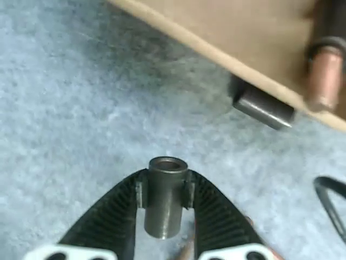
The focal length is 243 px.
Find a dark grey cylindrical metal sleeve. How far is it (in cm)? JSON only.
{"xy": [164, 212], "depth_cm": 11.2}
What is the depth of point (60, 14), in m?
0.136
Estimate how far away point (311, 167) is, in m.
0.168
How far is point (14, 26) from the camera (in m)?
0.139
